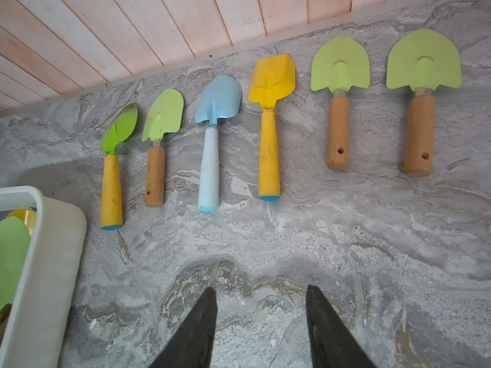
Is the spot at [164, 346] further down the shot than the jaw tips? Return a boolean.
True.
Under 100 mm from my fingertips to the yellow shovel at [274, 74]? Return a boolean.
false
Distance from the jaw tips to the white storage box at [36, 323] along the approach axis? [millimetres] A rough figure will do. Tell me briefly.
77 mm in the pointing direction.
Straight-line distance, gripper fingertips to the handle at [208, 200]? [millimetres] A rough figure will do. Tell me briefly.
Something like 172 mm.
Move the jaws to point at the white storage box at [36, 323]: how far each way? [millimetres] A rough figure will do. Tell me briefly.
The move is 259 mm left and 153 mm down.
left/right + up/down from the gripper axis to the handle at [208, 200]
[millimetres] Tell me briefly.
Shift 68 mm left and 43 mm down.
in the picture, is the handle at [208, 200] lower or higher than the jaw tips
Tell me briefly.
The handle at [208, 200] is higher in the picture.
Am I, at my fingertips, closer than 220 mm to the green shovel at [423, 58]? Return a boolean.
false
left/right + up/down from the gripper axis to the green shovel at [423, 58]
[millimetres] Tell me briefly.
Go 185 mm right and 101 mm up.
